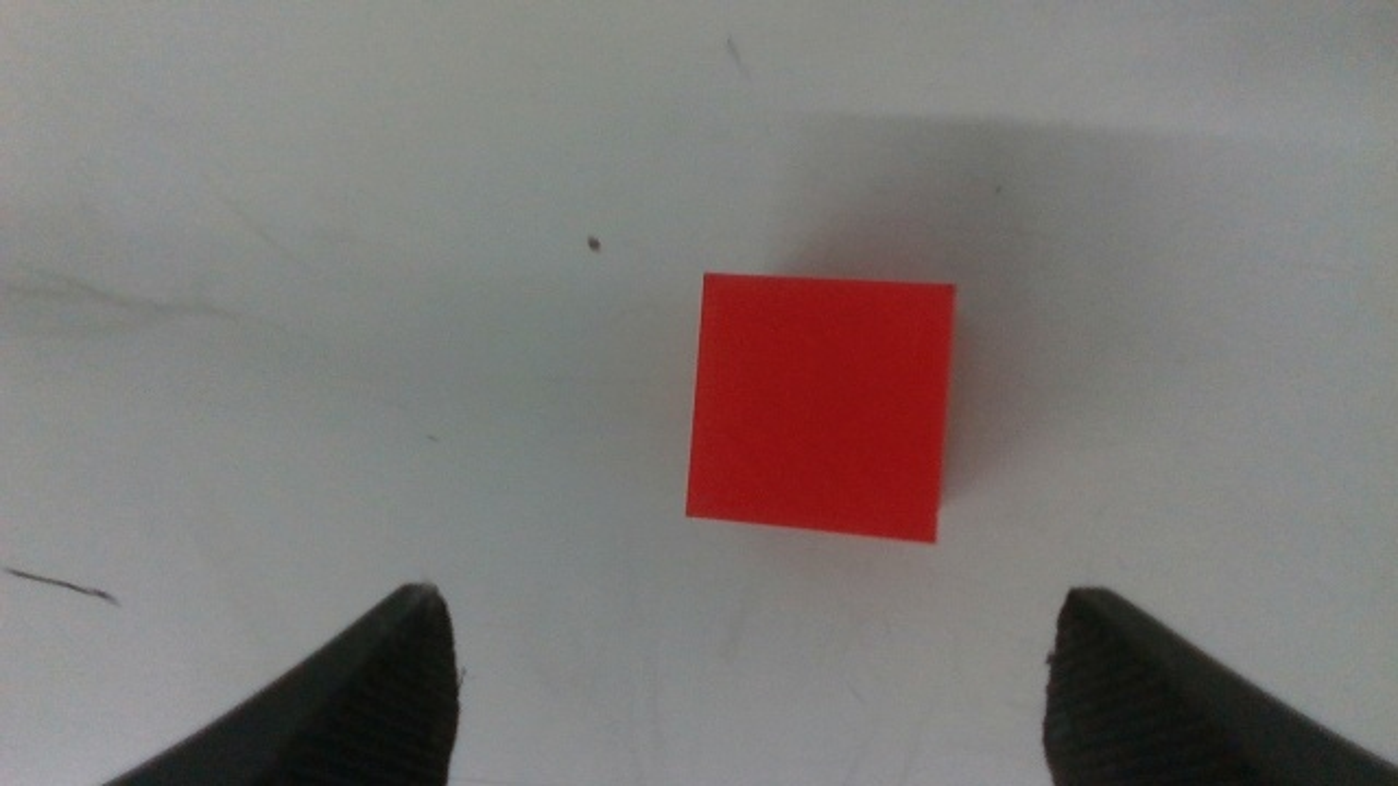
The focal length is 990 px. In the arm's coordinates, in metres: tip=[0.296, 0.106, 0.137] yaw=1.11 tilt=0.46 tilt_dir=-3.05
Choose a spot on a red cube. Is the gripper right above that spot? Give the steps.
Red cube: pixel (822, 348)
Spot straight below the gripper: (857, 537)
Gap right in the image: about -0.002 m
Gap up in the image: about 0.042 m
Image right, in the arm's axes = (cos(yaw), sin(yaw)) = (cos(1.11), sin(1.11)) = (0.445, 0.896)
Image up, in the arm's axes = (-sin(yaw), cos(yaw)) = (-0.896, 0.445)
Move = gap right * image right + gap up * image up = -0.002 * (0.445, 0.896) + 0.042 * (-0.896, 0.445) = (-0.039, 0.017) m
Target = tip + move = (0.296, 0.106) + (-0.039, 0.017) = (0.257, 0.123) m
Distance to move = sqrt((-0.039)^2 + 0.017^2) = 0.043 m
Lined up (within 0.02 m)? 0.043 >= 0.02, so no
